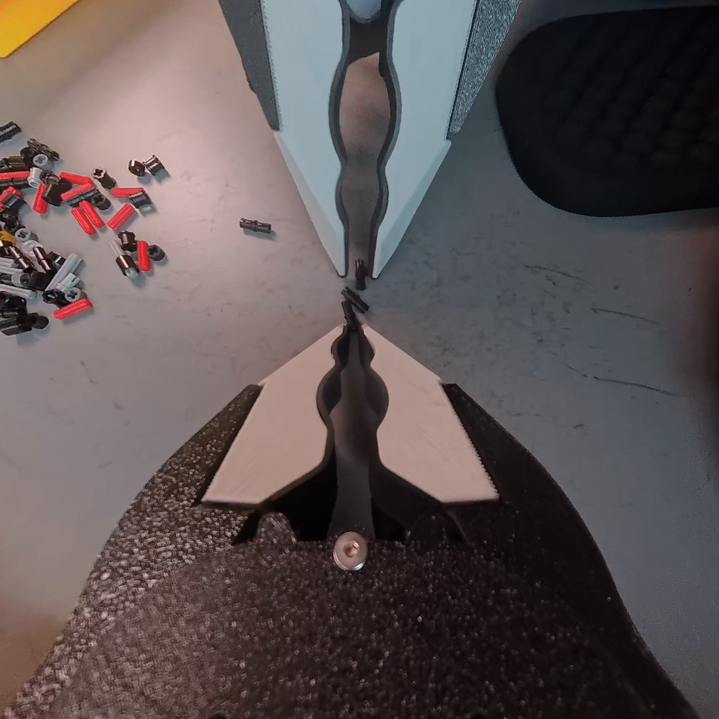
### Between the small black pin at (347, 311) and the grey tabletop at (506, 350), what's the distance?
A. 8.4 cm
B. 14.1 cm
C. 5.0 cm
A.

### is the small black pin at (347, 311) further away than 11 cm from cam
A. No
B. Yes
B.

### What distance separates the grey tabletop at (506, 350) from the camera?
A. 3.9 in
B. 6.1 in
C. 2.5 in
B.

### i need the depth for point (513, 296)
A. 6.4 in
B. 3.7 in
A.

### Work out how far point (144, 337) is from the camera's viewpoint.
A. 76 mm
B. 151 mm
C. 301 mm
B.

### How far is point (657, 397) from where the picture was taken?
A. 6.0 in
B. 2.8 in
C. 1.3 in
A.

